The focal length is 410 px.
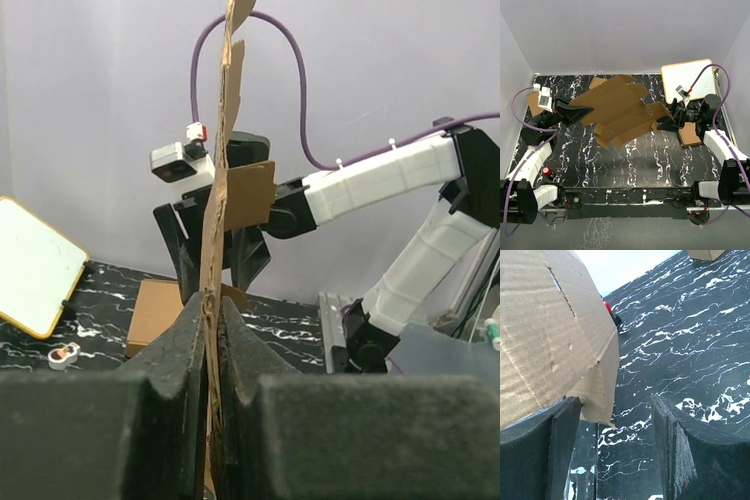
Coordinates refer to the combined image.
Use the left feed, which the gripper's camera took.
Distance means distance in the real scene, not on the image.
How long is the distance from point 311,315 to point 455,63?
52.8 centimetres

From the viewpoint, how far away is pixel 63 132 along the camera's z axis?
2.762 feet

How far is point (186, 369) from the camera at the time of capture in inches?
3.10

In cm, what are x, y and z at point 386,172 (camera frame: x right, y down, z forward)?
(16.0, -9.1, 49.3)

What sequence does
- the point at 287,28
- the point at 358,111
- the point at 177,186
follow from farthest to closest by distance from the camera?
the point at 358,111 → the point at 287,28 → the point at 177,186

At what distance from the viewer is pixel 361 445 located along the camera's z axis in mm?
31

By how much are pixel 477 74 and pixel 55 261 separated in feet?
2.732

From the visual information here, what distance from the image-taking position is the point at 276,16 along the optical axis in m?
0.710

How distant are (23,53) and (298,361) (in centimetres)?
80.3

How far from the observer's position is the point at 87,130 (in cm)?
83.5

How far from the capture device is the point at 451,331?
0.898m

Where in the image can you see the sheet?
(223,156)

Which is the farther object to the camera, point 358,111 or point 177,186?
point 358,111

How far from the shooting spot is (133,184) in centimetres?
87.1

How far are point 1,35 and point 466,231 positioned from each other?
89.3 cm

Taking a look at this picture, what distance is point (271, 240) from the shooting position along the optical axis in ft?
2.958

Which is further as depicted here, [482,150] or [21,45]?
[21,45]

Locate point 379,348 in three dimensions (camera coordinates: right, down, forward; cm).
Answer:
(18.5, 14.2, 60.1)
